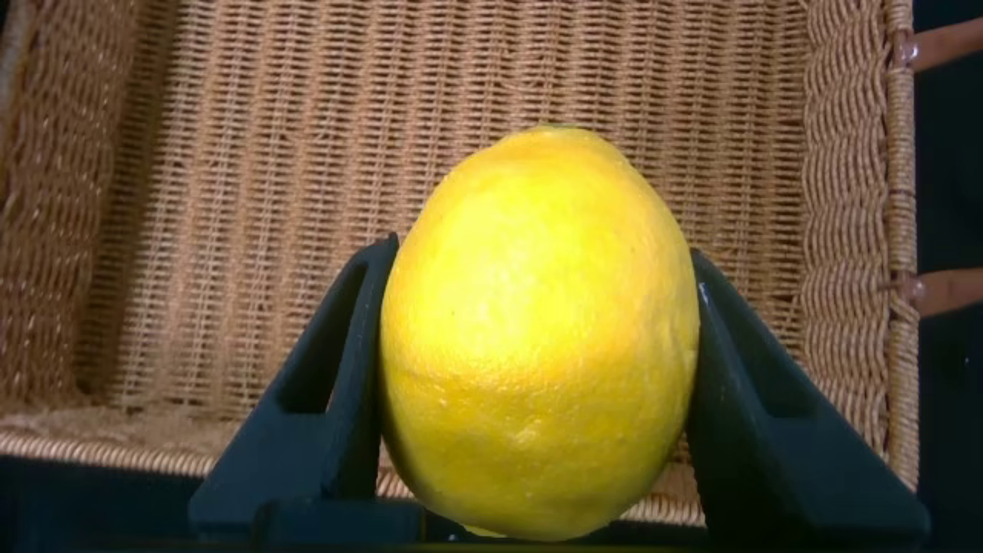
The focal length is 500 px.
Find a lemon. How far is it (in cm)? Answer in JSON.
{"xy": [538, 340], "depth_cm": 8.4}
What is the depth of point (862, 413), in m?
0.22
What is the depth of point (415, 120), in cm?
27.9
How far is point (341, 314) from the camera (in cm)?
10.7
